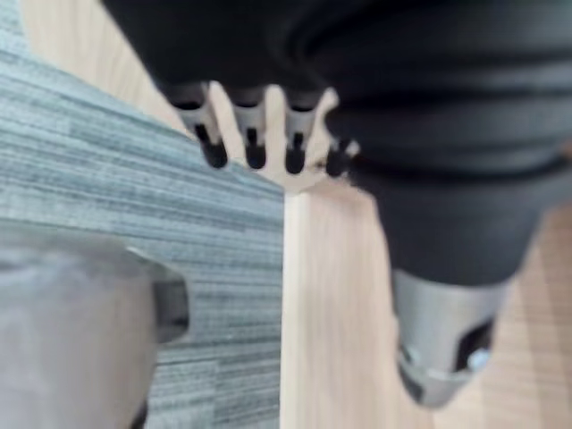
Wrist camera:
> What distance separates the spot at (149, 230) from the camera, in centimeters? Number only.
41.7
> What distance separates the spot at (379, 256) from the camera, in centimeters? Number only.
59.3
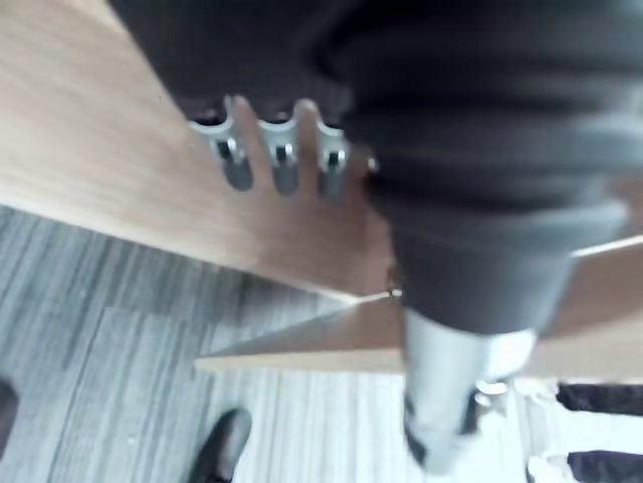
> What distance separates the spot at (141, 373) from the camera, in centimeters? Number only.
49.6
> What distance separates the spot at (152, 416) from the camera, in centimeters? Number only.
49.0
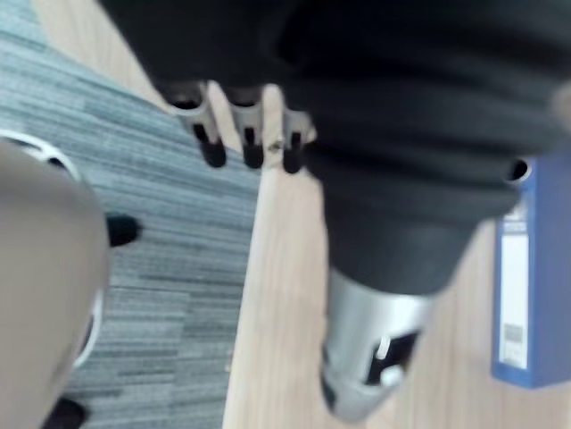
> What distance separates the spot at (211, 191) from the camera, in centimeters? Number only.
60.6
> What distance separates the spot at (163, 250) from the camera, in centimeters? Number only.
55.4
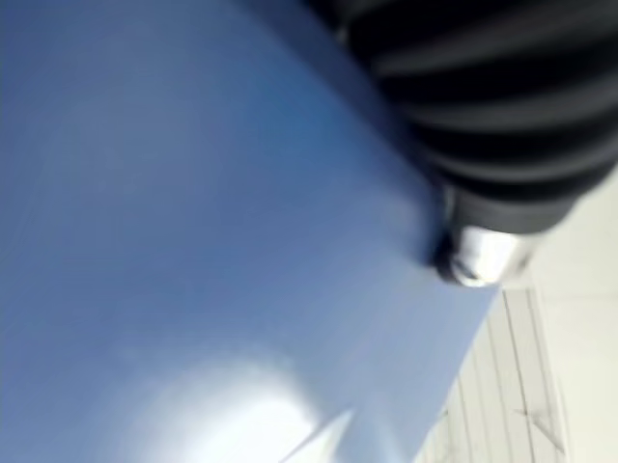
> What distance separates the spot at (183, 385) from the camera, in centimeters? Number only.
7.9
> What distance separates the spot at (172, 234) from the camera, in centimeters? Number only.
7.5
